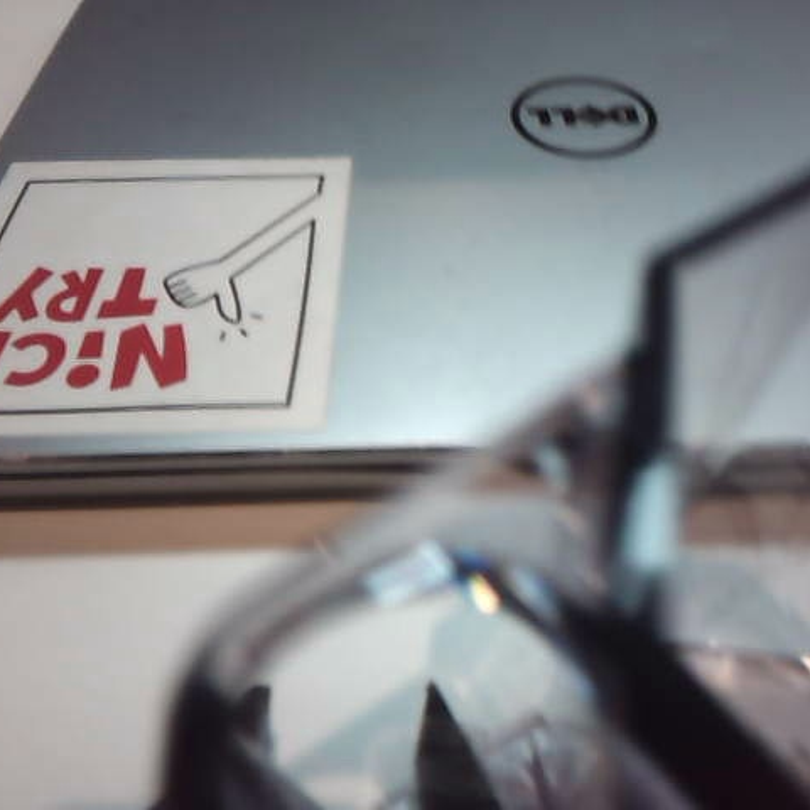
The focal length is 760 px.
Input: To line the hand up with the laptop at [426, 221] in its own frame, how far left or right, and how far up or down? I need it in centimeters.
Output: right by 0.9 / up by 2.8
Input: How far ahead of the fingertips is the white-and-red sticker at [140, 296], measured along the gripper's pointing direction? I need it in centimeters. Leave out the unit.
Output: 9.8
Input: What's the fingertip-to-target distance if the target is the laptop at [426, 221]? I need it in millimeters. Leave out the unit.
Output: 125
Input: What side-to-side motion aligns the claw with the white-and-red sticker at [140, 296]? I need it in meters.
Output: left by 0.055
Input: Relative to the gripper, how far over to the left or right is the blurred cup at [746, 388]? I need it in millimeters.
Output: right by 74
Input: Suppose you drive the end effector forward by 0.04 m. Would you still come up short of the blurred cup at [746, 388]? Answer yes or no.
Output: Yes.
